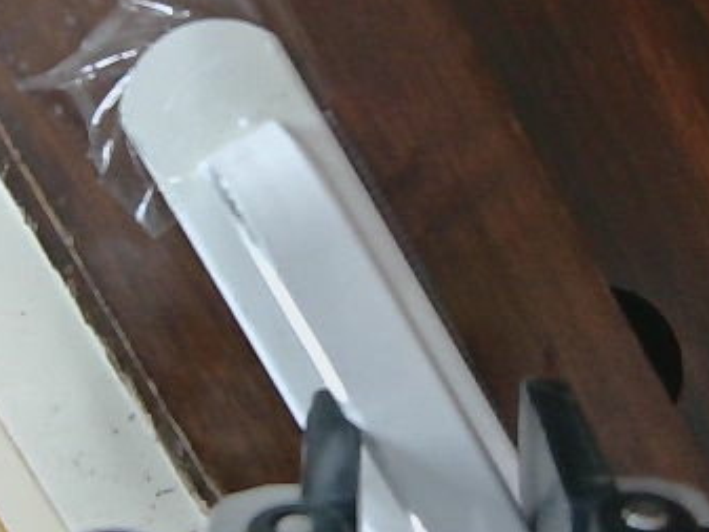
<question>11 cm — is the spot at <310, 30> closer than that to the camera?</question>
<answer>No.</answer>
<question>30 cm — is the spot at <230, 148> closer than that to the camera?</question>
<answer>Yes.</answer>
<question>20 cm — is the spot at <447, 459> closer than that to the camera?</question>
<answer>Yes.</answer>
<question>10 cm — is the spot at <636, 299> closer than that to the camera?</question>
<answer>No.</answer>
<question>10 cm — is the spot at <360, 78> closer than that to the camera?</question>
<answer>No.</answer>
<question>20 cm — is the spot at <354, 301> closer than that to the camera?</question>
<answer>Yes.</answer>
